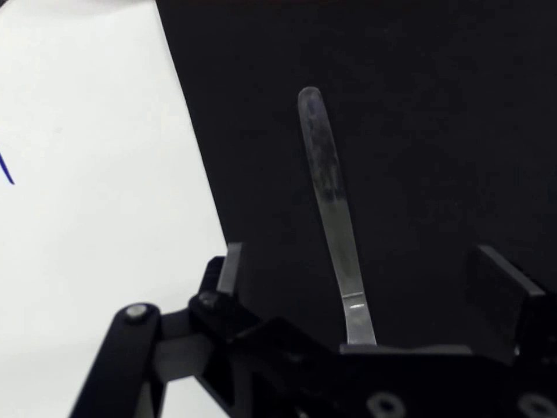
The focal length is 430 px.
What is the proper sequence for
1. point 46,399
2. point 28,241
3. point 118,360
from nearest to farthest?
1. point 118,360
2. point 28,241
3. point 46,399

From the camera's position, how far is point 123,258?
0.242m

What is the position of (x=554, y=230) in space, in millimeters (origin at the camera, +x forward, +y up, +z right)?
(220, -11, 144)

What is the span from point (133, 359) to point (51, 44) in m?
0.183

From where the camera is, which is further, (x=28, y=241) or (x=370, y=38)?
(x=28, y=241)

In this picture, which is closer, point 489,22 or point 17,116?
point 489,22

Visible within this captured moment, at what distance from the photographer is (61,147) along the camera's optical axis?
22.5 cm

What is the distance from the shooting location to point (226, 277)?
132 mm

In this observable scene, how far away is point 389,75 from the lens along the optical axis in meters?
0.203

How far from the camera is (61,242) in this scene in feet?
0.792

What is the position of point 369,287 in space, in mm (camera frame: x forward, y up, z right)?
(236, -44, 51)

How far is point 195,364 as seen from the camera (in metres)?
0.110

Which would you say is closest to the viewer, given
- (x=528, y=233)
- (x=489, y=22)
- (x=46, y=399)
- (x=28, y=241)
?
(x=489, y=22)

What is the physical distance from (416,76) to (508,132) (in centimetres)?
5.4

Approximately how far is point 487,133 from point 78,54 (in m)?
0.205

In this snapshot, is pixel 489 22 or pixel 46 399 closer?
pixel 489 22

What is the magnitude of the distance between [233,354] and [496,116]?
0.584 feet

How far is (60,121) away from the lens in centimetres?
22.1

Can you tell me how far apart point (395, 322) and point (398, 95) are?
0.410 feet

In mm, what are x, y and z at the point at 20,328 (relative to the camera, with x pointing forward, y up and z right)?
(259, -73, -157)

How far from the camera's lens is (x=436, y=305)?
9.27 inches

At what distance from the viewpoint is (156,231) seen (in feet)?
0.776

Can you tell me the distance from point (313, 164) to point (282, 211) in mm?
30
